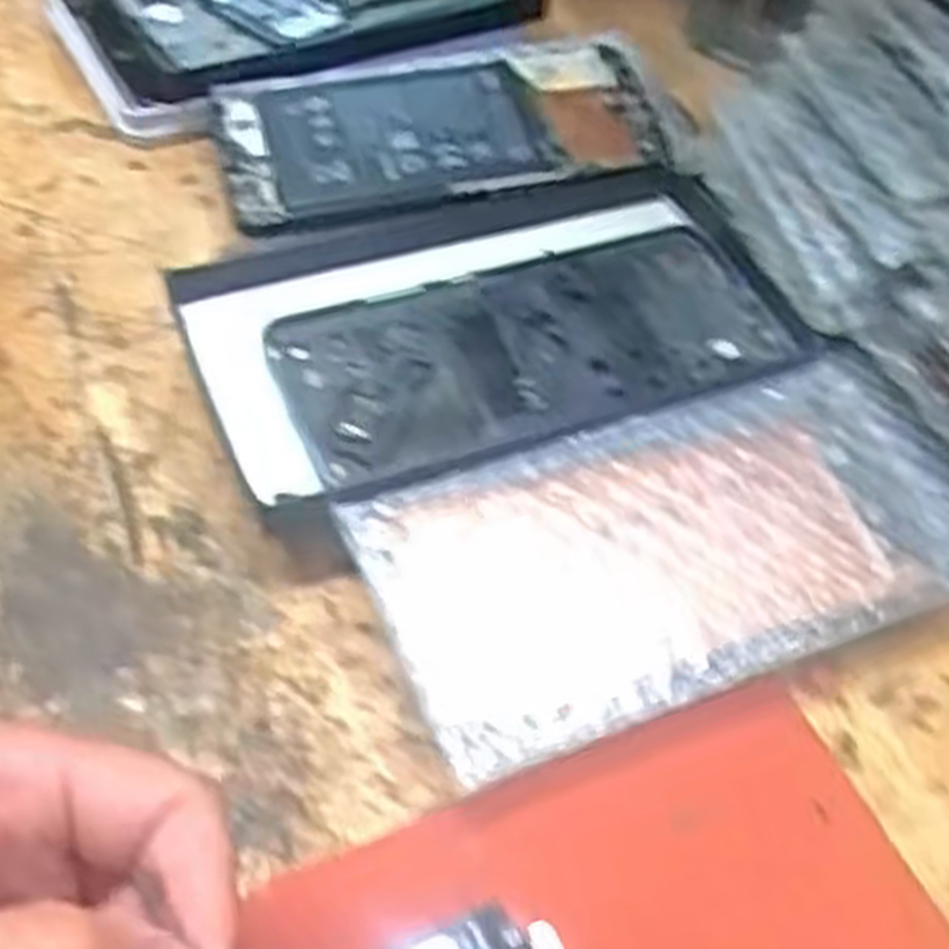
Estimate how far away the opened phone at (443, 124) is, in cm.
47.5
